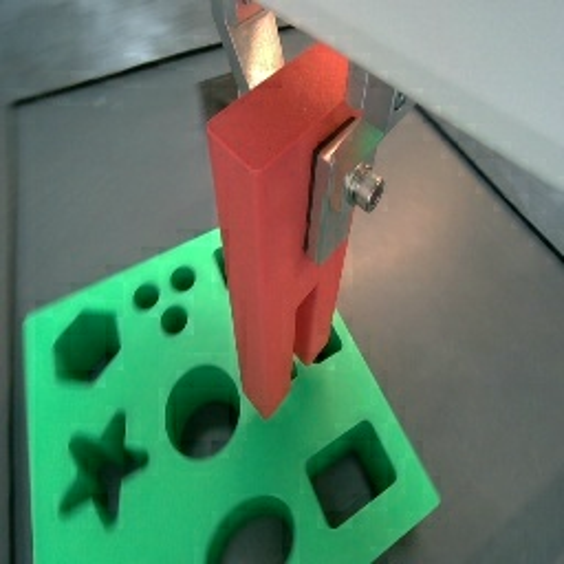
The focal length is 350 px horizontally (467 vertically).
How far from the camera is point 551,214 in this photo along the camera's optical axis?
1.267 feet

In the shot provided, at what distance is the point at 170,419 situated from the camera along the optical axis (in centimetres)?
25.3

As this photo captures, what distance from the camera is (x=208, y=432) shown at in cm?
28.4

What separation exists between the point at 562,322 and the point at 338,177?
0.344 m

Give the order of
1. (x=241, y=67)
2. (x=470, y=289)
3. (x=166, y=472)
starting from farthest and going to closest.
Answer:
(x=470, y=289), (x=166, y=472), (x=241, y=67)

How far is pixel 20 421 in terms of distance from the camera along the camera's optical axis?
0.943ft

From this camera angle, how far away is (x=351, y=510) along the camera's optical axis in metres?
0.259

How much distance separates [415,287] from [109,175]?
381mm

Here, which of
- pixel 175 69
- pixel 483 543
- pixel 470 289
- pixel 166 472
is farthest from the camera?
pixel 175 69

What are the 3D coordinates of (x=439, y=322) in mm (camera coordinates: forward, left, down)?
(336, -161, 28)

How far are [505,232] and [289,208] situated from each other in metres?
0.374

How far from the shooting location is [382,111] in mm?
103

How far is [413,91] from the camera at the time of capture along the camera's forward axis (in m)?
0.070

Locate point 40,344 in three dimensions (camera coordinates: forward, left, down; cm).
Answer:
(26.8, 18.4, 3.5)

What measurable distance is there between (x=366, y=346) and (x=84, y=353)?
0.253m

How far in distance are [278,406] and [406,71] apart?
20.3cm

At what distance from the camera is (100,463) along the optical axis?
26.1 centimetres

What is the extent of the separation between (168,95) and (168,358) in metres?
0.374

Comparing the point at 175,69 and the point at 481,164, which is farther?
the point at 175,69

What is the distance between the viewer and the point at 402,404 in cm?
29.8

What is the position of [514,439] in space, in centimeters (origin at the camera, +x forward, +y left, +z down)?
(28.4, -19.8, 9.7)

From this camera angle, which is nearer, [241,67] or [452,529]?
[241,67]
